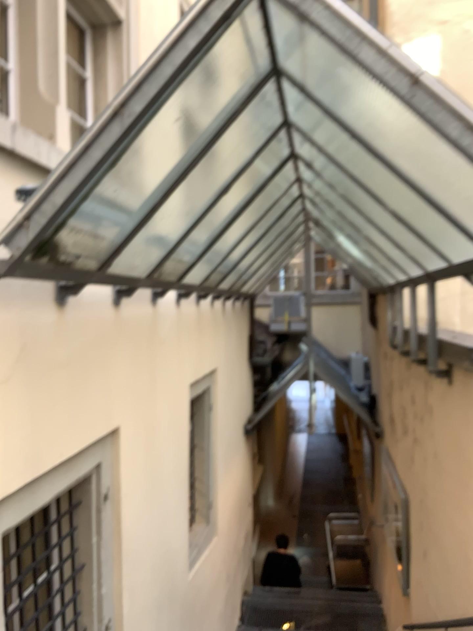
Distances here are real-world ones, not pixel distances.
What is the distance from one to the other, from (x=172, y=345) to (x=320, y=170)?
171cm

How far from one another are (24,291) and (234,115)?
105 cm

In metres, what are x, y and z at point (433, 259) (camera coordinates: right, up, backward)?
(1.05, 0.29, -2.86)

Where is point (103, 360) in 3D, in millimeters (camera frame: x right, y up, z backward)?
(-667, -230, -2652)

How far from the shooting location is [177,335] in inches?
158

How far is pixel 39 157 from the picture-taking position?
1926 millimetres

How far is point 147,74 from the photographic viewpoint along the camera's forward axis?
1500 millimetres

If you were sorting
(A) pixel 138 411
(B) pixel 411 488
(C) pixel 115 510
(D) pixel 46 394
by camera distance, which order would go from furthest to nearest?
1. (B) pixel 411 488
2. (A) pixel 138 411
3. (C) pixel 115 510
4. (D) pixel 46 394

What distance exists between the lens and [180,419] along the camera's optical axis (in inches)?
160

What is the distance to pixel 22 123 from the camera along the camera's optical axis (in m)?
2.32

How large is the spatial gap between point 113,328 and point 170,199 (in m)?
0.81

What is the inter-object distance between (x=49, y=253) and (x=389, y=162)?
1245 mm

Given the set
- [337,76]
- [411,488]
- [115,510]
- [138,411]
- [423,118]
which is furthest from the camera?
[411,488]

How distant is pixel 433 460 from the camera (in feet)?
11.7

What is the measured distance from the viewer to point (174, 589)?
12.8 feet

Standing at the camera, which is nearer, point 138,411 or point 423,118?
point 423,118

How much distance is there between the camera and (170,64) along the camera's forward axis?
152cm

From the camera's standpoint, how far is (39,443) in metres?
2.05

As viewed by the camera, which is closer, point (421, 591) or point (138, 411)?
point (138, 411)

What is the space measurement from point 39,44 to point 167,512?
2957 mm

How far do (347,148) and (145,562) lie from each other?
2639 mm

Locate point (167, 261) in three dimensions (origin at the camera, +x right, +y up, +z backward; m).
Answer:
(-0.38, 0.28, -2.90)
